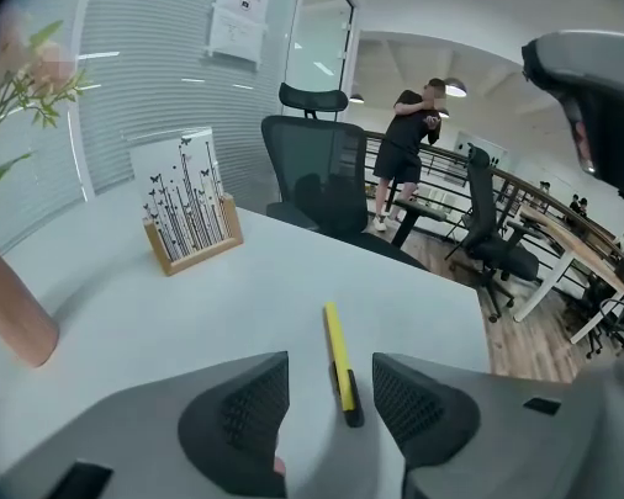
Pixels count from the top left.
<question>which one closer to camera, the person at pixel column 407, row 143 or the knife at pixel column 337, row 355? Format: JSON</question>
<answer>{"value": "knife"}</answer>
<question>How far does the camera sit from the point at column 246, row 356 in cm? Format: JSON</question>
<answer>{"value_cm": 12.3}</answer>
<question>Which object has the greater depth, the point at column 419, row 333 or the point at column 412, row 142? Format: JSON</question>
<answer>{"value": "point at column 412, row 142"}</answer>
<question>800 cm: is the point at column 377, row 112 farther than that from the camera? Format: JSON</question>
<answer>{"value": false}</answer>
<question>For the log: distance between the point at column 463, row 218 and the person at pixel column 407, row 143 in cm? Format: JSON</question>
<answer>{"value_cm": 93.3}</answer>
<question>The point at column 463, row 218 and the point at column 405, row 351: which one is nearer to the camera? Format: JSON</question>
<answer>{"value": "point at column 405, row 351"}</answer>
